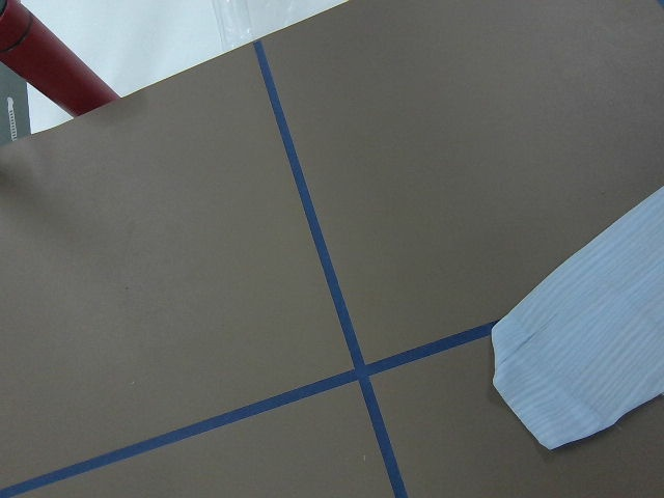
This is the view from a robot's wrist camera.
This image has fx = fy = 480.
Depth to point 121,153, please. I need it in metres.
Around 0.564 metres

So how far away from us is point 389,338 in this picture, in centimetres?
Around 43.5 centimetres

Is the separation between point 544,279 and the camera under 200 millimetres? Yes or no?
No

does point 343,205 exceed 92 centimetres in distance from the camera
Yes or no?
No

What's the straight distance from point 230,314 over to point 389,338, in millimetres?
Around 157 millimetres

